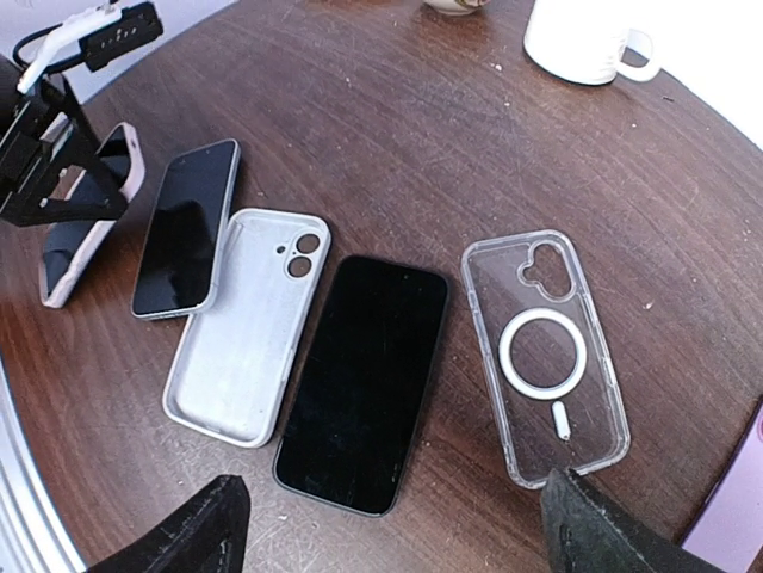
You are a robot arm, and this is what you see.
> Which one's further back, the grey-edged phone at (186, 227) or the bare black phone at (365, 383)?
the grey-edged phone
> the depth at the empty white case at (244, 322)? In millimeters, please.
243mm
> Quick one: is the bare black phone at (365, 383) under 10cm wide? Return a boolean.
true
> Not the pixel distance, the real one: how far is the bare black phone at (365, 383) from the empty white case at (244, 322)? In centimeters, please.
8.6cm
